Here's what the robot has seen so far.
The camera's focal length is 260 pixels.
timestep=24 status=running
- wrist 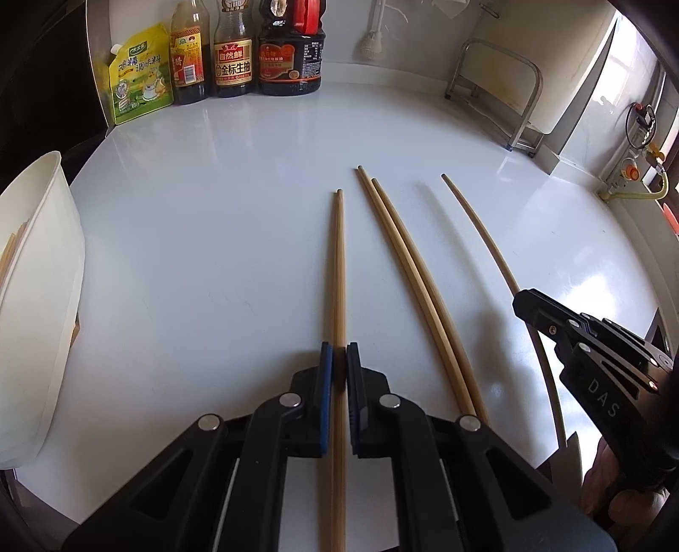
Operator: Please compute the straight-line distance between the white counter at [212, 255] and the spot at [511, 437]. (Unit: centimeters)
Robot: 22.2 centimetres.
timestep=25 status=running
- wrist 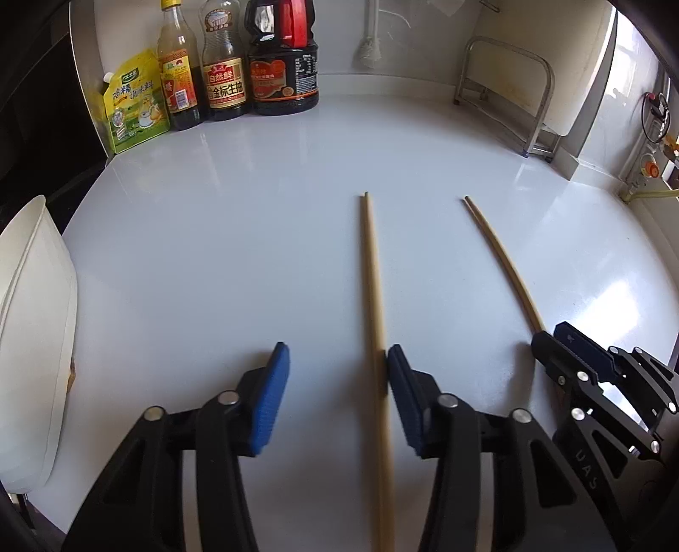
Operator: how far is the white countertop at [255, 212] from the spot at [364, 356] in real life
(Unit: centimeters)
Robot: 13.3 centimetres.
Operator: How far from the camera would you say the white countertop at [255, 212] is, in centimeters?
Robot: 18.7 centimetres.
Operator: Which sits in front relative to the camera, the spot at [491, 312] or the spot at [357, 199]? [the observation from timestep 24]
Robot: The spot at [491, 312].
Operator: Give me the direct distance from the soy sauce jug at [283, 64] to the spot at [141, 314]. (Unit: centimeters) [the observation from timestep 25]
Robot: 32.8 centimetres.
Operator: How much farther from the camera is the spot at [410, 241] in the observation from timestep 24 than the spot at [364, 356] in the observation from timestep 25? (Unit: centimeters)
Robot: 4.4 centimetres.
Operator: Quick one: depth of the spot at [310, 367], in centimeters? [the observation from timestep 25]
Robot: 12.5 centimetres.
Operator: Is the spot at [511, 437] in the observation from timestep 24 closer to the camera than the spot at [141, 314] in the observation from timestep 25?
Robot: Yes.
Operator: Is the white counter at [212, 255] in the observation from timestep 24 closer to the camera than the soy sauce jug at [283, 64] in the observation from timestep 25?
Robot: Yes.
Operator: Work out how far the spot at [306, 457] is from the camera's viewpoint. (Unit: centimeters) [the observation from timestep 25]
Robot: 10.0 centimetres.
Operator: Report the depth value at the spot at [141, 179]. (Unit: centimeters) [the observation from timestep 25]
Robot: 23.0 centimetres.
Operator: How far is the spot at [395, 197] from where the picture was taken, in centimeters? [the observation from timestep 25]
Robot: 19.9 centimetres.
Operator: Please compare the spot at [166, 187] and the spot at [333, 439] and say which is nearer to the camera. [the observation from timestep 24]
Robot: The spot at [333, 439].
